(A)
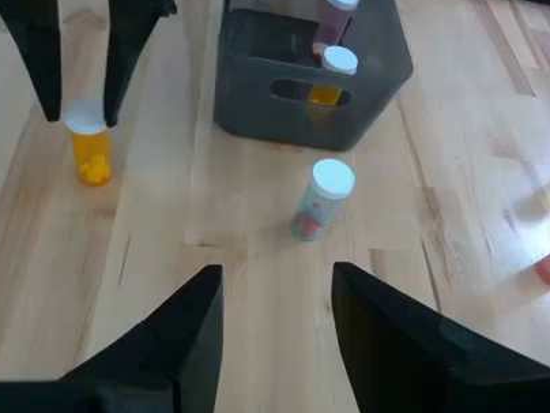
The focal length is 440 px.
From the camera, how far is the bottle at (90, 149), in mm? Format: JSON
{"result_mm": 265}

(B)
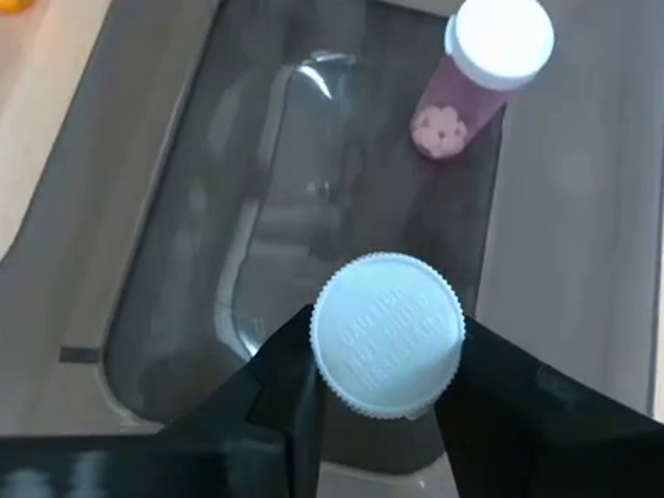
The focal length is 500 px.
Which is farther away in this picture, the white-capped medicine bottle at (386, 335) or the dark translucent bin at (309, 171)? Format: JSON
{"result": "dark translucent bin"}

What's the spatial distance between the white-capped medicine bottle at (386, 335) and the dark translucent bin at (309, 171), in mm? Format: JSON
{"result_mm": 110}

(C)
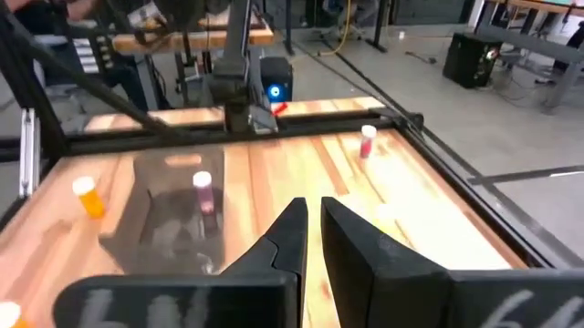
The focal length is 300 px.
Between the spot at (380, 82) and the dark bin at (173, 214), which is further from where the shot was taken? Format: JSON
{"result": "spot at (380, 82)"}

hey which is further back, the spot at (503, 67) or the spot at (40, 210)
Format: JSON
{"result": "spot at (503, 67)"}

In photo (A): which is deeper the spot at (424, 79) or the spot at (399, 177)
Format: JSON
{"result": "spot at (424, 79)"}

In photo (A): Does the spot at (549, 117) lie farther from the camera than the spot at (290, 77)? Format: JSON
{"result": true}

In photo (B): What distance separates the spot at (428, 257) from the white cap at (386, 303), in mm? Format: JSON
{"result_mm": 96}

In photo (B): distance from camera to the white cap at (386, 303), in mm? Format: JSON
{"result_mm": 88}

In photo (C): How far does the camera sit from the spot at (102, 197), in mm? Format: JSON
{"result_mm": 503}

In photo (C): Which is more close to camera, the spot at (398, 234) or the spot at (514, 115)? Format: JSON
{"result": "spot at (398, 234)"}

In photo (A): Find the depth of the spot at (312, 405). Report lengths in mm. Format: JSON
{"result_mm": 249}

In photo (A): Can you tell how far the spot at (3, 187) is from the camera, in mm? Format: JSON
{"result_mm": 277}

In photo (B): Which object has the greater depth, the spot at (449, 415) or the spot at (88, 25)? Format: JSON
{"result": "spot at (88, 25)"}

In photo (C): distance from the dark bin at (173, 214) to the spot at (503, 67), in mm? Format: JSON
{"result_mm": 4242}

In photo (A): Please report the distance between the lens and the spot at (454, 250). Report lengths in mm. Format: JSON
{"result_mm": 339}

